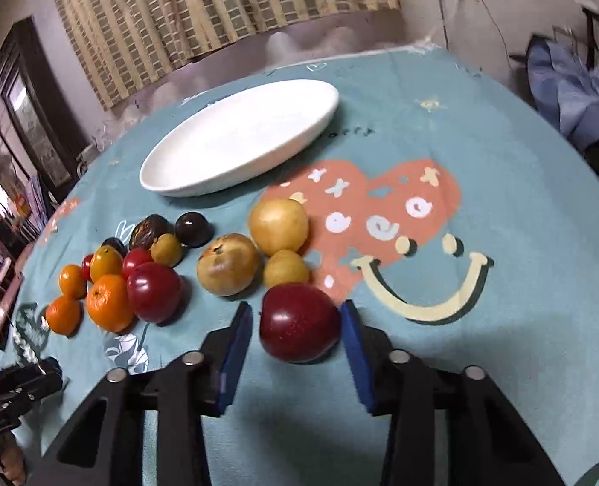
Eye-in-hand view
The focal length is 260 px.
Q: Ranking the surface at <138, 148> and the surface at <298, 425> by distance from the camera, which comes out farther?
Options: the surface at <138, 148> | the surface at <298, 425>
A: the surface at <138, 148>
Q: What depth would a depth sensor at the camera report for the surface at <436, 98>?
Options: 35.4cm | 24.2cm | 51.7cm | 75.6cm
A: 24.2cm
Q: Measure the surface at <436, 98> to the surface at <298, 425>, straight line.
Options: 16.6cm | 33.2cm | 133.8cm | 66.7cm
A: 33.2cm
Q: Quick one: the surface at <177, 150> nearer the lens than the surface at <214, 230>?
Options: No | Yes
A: No
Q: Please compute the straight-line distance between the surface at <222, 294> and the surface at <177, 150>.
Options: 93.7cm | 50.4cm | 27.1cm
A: 27.1cm
